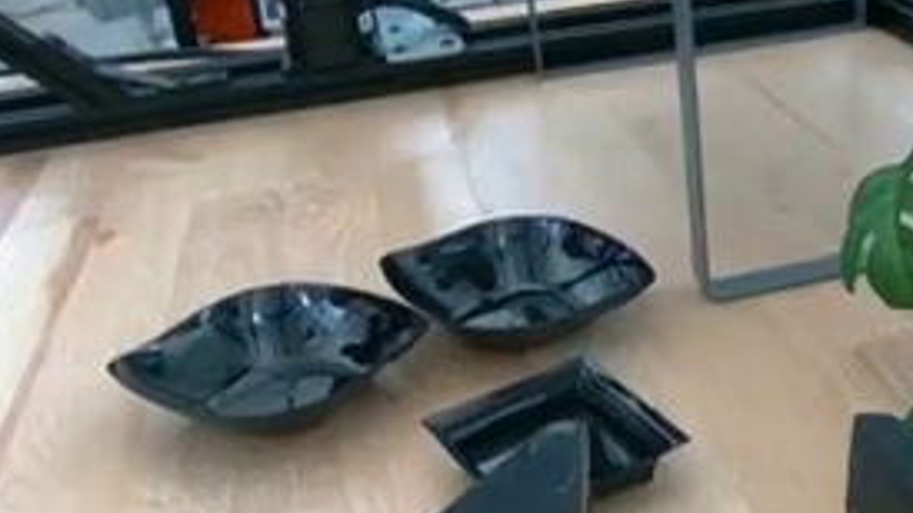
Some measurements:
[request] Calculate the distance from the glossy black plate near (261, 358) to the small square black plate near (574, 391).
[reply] 11.3 centimetres
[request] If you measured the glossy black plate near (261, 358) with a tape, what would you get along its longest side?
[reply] 9.6 centimetres
